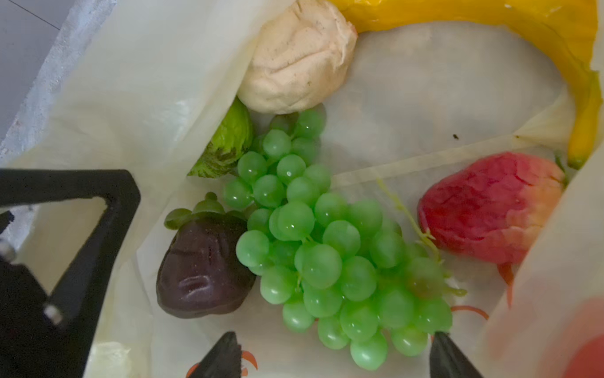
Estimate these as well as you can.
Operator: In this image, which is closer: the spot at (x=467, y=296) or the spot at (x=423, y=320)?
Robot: the spot at (x=423, y=320)
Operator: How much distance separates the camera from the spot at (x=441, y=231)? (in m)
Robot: about 0.149 m
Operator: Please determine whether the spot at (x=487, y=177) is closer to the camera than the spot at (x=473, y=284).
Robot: yep
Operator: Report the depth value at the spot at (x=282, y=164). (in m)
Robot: about 0.180 m
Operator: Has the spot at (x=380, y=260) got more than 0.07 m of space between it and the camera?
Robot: yep
